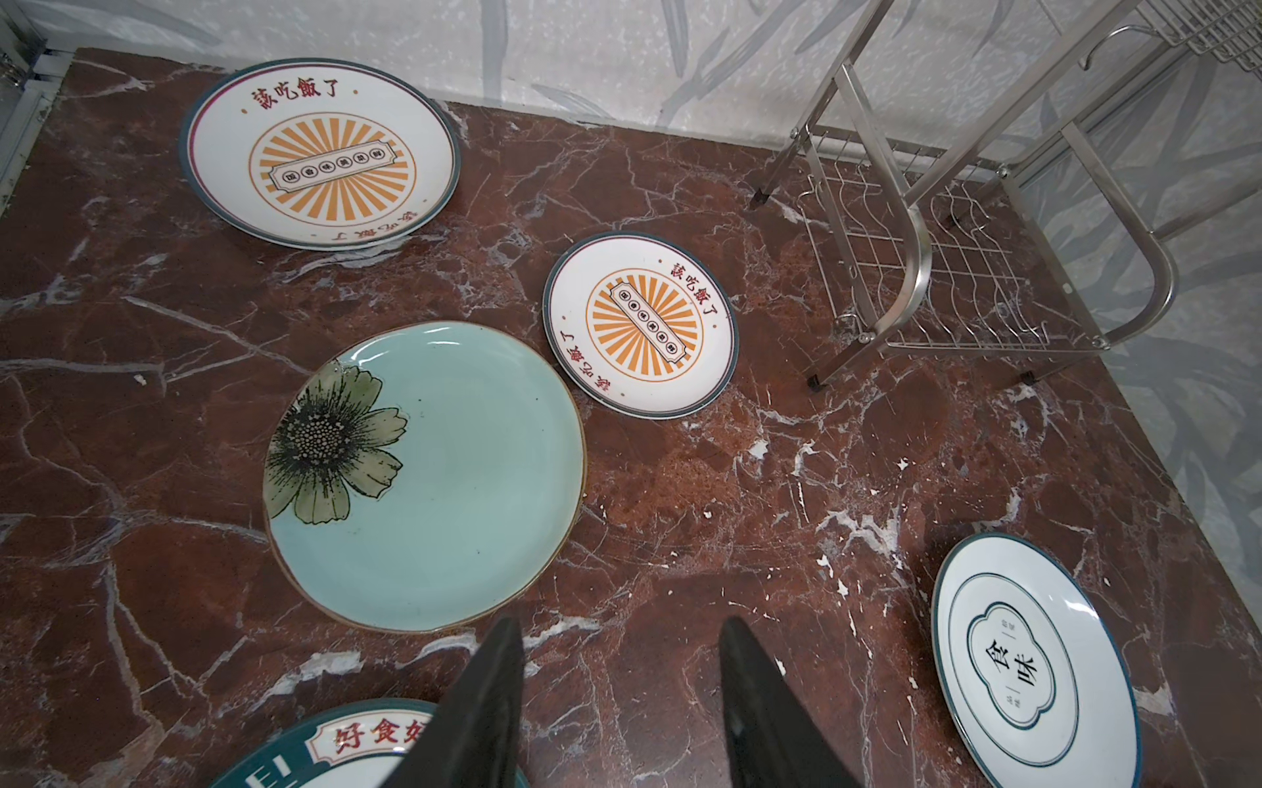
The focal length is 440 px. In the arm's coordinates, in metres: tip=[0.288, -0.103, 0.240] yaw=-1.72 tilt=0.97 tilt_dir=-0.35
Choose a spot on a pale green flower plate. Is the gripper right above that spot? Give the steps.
Pale green flower plate: pixel (427, 461)
Going straight down, the gripper lands at: (534, 635)
Error right in the image ≈ -0.083 m
Error up in the image ≈ 0.102 m
Image right, in the arm's axes = (cos(yaw), sin(yaw)) = (cos(-1.72), sin(-1.72)) = (-0.149, -0.989)
Image up, in the arm's axes = (-sin(yaw), cos(yaw)) = (0.989, -0.149)
Move = error right × image right + error up × image up = -0.083 × (-0.149, -0.989) + 0.102 × (0.989, -0.149) = (0.113, 0.067) m
Target = tip + move = (0.288, -0.103) + (0.113, 0.067) = (0.401, -0.036) m
Length of the move = √(0.113² + 0.067²) = 0.131 m
Lined up (within 0.02 m)? 0.131 ≥ 0.02, so no
